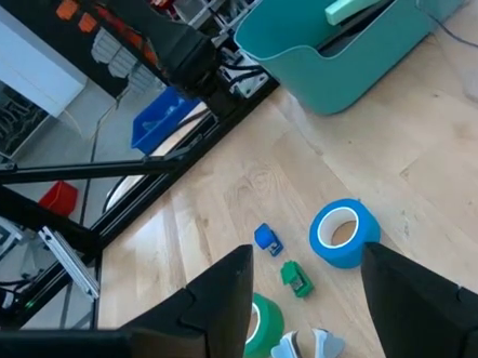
> A vertical partition drawn in the image halfway between the green tape roll located at (x=265, y=339) and the blue tape roll located at (x=344, y=210) splits the picture in two. Which part holds the green tape roll located at (x=265, y=339): right or left?
left
> If the green tape roll located at (x=265, y=339) and the blue tape roll located at (x=344, y=210) were accidentally swapped, on which side of the green tape roll located at (x=265, y=339) would the blue tape roll located at (x=344, y=210) then be, right or left?
left
